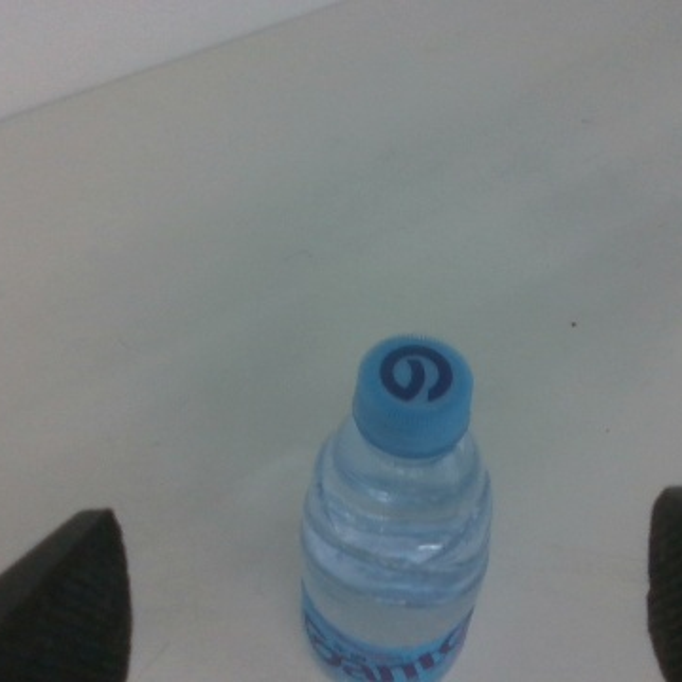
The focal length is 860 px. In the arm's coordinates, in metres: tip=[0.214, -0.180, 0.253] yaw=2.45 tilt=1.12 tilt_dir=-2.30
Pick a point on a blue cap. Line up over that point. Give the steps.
Blue cap: pixel (413, 377)
Going straight down, the gripper lands: below the image
Gap right in the image ~ 0.013 m
Gap up in the image ~ 0.090 m
Image right, in the arm's axes = (cos(yaw), sin(yaw)) = (cos(2.45), sin(2.45)) = (-0.770, 0.638)
Image up, in the arm's axes = (-sin(yaw), cos(yaw)) = (-0.638, -0.770)
Move = gap right * image right + gap up * image up = 0.013 * (-0.770, 0.638) + 0.090 * (-0.638, -0.770) = (-0.067, -0.061) m
New position = tip + move = (0.214, -0.180) + (-0.067, -0.061) = (0.147, -0.241) m
Distance to move = sqrt((-0.067)**2 + (-0.061)**2) = 0.091 m
Lined up to begin with (within 0.02 m)? 0.091 >= 0.02, so no
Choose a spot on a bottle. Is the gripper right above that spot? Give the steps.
Bottle: pixel (396, 512)
Going straight down, the gripper lands: below the image
Gap right in the image ~ 0.011 m
Gap up in the image ~ 0.076 m
Image right, in the arm's axes = (cos(yaw), sin(yaw)) = (cos(2.45), sin(2.45)) = (-0.770, 0.638)
Image up, in the arm's axes = (-sin(yaw), cos(yaw)) = (-0.638, -0.770)
Move = gap right * image right + gap up * image up = 0.011 * (-0.770, 0.638) + 0.076 * (-0.638, -0.770) = (-0.057, -0.052) m
New position = tip + move = (0.214, -0.180) + (-0.057, -0.052) = (0.157, -0.232) m
Distance to move = sqrt((-0.057)**2 + (-0.052)**2) = 0.077 m
Lined up (within 0.02 m)? 0.077 >= 0.02, so no
